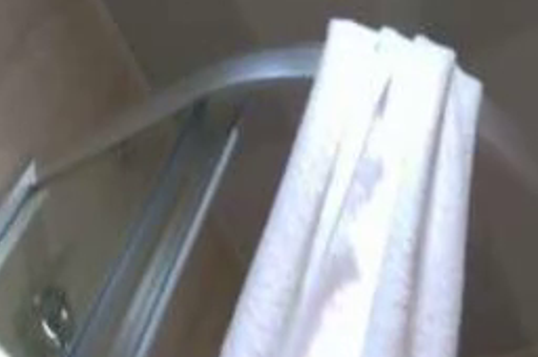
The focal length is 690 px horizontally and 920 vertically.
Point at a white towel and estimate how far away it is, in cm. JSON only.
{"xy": [343, 343], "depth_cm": 54.4}
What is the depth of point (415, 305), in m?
0.596
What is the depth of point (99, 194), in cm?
109.1
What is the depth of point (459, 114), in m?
0.812
